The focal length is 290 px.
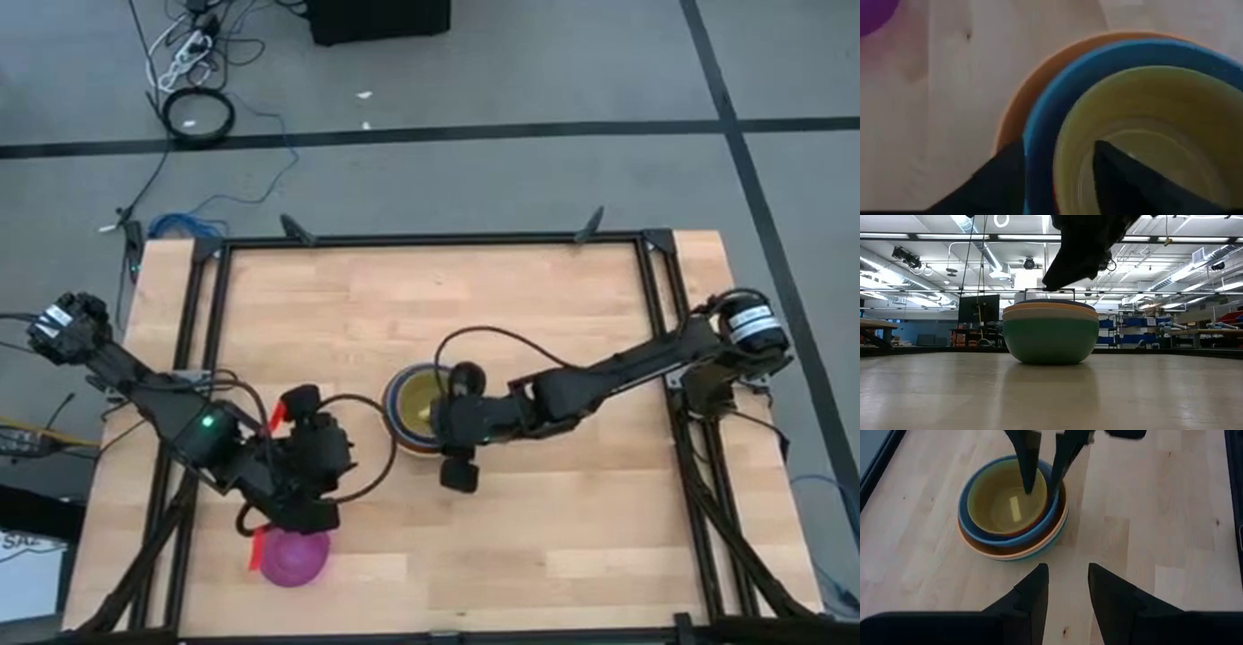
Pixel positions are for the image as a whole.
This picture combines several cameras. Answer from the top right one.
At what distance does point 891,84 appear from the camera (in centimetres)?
24.8

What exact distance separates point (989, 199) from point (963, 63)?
0.218 metres

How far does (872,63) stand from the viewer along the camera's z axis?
0.256 m

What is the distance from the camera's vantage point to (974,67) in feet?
0.852

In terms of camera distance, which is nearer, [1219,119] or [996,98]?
[1219,119]

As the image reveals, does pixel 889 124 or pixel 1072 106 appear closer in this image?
pixel 1072 106

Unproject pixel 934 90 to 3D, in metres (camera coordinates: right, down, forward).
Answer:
(-0.103, -0.015, 0.248)

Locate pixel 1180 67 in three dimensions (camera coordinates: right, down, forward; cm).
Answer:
(7.2, -2.3, 17.1)

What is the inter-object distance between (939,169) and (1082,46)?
142mm

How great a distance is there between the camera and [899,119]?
0.770 feet

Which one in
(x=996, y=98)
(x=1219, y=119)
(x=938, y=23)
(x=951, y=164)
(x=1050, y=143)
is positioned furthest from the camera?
(x=938, y=23)

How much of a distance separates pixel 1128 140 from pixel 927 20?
22.2 centimetres

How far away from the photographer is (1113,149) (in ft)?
0.315

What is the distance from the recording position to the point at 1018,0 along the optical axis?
297 millimetres

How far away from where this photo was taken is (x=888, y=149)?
0.732 feet

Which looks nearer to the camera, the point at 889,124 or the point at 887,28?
the point at 889,124

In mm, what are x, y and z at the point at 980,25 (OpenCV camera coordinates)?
(-70, -81, 281)

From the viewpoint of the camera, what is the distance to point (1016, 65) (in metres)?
0.264

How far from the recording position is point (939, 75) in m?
0.254

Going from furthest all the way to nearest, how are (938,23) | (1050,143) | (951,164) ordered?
(938,23), (951,164), (1050,143)

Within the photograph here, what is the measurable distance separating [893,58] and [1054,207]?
0.213 metres

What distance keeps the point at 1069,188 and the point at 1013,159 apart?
0.252ft

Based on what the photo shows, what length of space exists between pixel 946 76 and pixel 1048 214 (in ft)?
0.557
